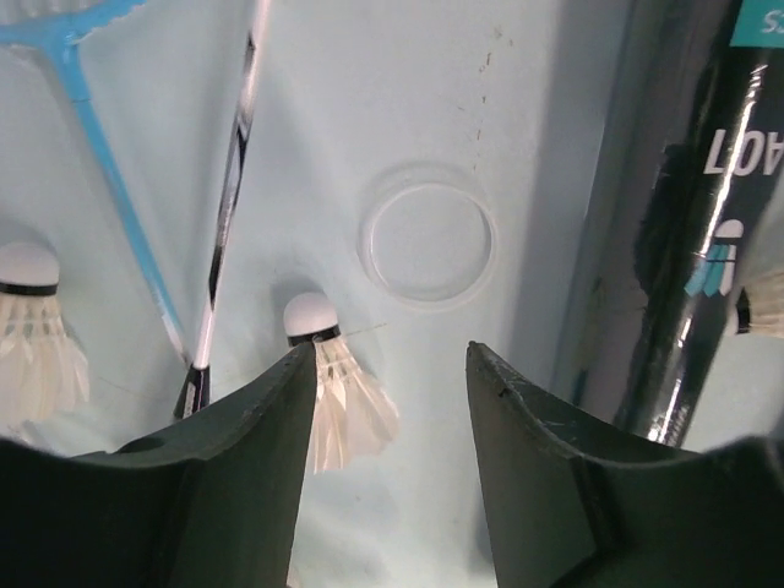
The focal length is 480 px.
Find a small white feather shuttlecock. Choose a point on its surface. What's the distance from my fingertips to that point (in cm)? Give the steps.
Where the fingertips would meet: at (390, 354), depth ≈ 14.9 cm
Small white feather shuttlecock: at (757, 312), depth ≈ 22.7 cm
Forward = object depth − fingertip depth = 22.7 − 14.9 = 7.8 cm
Right of the fingertips ≈ 17.5 cm
Down from the fingertips ≈ -1.0 cm
Distance = √(forward² + right² + down²) = √(7.8² + 17.5² + (-1.0)²) = 19.2 cm
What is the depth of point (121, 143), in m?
0.21
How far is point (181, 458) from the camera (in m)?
0.06
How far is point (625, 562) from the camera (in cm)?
5.5
